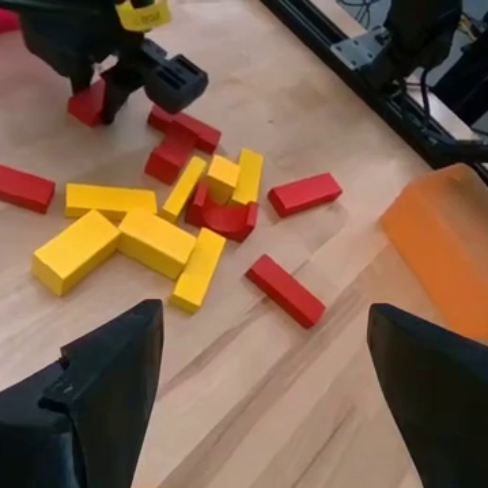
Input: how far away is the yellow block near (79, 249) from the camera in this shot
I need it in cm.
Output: 32.3 cm
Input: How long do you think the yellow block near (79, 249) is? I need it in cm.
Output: 6.7 cm
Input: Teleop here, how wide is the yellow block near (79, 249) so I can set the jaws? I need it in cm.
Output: 3.5 cm
